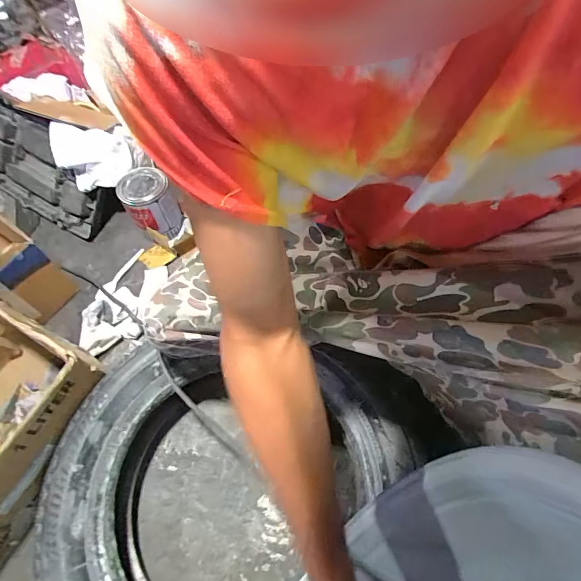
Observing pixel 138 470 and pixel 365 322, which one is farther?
pixel 138 470

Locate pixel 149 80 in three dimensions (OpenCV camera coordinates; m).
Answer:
(-0.076, -0.113, 0.203)

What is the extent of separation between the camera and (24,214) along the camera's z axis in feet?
2.92

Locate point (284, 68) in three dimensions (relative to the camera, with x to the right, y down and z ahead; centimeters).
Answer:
(-0.3, -11.5, 19.6)

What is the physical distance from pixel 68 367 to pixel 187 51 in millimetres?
487

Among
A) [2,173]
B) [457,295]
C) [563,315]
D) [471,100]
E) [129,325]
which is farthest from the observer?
[2,173]

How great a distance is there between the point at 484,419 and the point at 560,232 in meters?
0.20

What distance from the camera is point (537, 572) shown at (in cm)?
35.7

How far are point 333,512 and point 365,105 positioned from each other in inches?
12.59

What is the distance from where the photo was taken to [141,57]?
194 mm

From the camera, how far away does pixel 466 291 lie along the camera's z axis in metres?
0.36

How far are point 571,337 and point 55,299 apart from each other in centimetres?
87.3

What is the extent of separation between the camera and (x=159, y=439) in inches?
25.88

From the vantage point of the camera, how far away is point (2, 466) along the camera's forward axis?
1.613ft

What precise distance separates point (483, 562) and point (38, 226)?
3.323 ft

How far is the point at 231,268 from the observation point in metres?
0.29

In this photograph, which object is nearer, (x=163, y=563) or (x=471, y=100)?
(x=471, y=100)

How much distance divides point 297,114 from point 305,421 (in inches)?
9.88

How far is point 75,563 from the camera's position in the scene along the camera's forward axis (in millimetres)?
469

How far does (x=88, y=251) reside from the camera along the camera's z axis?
879 mm

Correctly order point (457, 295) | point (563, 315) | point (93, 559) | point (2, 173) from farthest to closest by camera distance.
point (2, 173), point (93, 559), point (457, 295), point (563, 315)

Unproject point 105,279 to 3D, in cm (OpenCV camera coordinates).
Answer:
(-40.1, -2.4, 81.6)

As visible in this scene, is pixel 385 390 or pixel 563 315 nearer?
pixel 563 315
